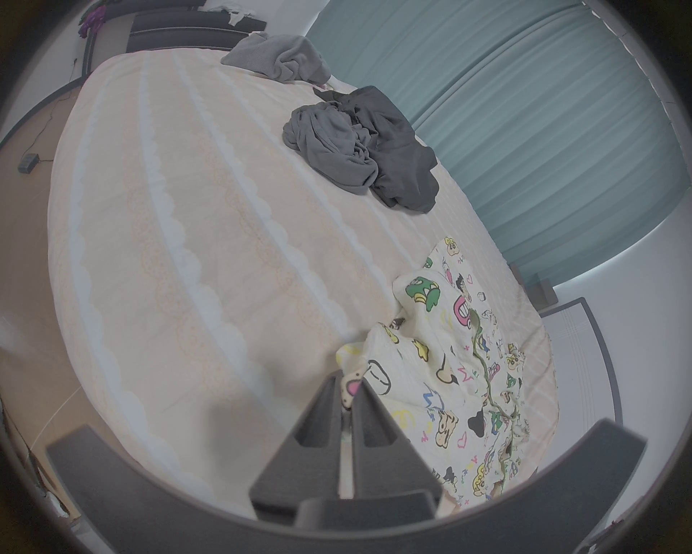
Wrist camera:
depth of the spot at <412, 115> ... 111.6 cm
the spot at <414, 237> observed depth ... 29.3 cm
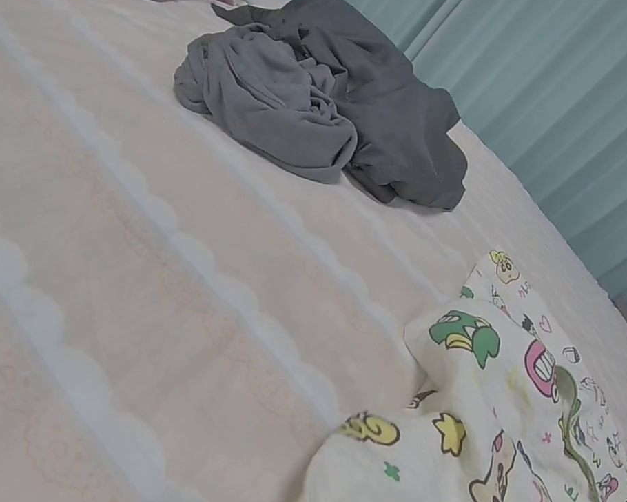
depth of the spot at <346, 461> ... 10.2 cm
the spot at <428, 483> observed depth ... 10.8 cm
